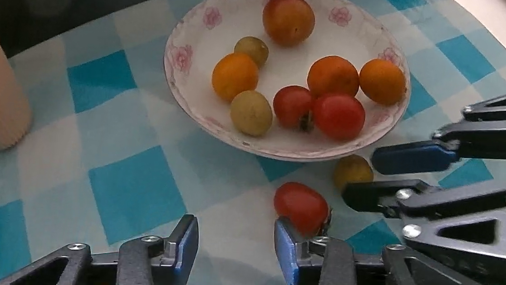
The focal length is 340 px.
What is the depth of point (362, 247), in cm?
19.4
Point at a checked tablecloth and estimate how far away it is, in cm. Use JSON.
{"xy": [130, 184], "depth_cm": 21.5}
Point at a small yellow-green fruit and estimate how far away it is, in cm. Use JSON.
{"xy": [353, 172], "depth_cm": 20.1}
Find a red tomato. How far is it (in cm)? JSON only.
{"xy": [301, 207], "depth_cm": 18.6}
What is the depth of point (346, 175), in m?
0.203
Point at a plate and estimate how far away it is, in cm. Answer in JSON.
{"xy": [394, 52], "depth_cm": 24.1}
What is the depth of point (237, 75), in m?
0.224
